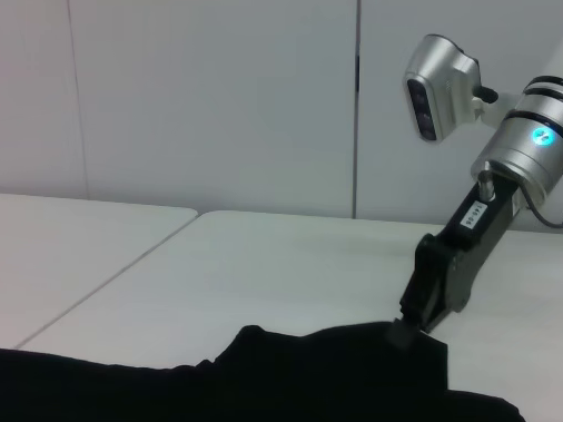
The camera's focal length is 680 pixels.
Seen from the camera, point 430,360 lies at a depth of 504 millimeters.
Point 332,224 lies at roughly 855 millimeters from the camera.
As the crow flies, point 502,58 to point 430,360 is 440 millimeters.
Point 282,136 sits 888 millimeters from the camera.
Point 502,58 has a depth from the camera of 801 millimeters.
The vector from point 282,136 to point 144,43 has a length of 220 millimeters.
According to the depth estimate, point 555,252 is 754 millimeters from the camera.
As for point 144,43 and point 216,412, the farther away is point 144,43.
